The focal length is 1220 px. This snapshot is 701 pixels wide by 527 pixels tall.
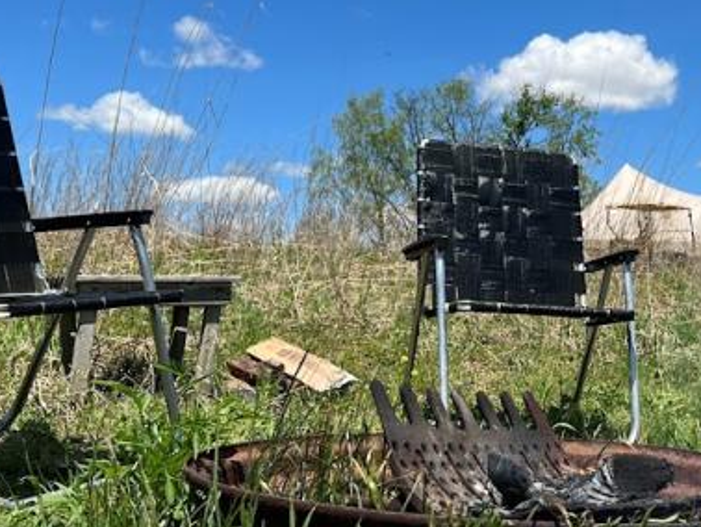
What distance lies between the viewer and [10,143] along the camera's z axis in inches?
151

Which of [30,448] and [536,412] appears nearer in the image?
[536,412]

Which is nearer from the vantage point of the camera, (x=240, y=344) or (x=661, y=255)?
(x=240, y=344)

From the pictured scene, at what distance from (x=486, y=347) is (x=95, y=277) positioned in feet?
6.51

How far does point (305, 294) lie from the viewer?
21.0 ft

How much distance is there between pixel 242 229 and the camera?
7.44m

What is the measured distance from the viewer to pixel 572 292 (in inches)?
171

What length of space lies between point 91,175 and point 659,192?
651 centimetres

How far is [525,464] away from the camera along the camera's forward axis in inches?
97.5

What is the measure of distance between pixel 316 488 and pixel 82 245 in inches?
56.6

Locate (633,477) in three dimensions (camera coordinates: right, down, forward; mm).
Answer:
(570, 435, 2419)

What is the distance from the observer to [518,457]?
8.17 feet

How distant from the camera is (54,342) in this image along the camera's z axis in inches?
190

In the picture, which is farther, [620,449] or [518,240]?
[518,240]

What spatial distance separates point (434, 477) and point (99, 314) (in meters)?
2.97

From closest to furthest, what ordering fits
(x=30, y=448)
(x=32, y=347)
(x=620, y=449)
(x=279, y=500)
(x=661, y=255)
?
(x=279, y=500) < (x=620, y=449) < (x=30, y=448) < (x=32, y=347) < (x=661, y=255)

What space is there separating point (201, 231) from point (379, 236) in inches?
45.2

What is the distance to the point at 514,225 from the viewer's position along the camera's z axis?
437 cm

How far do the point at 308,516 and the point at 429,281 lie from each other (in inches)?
84.3

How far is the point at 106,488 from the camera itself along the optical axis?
2387mm

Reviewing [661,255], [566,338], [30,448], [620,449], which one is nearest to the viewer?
[620,449]

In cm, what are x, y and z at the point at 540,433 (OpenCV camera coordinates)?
(41, 37, 263)

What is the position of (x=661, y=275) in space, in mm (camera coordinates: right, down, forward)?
(1999, 79, 7695)
